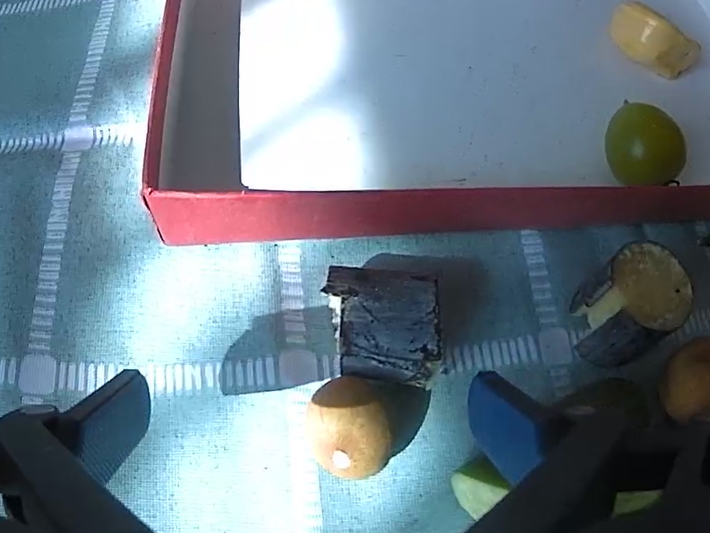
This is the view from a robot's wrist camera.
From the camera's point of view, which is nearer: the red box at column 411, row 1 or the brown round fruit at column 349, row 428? the brown round fruit
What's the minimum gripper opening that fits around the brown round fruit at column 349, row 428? 0.9 inches
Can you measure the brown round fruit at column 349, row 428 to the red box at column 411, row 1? 8.3 inches
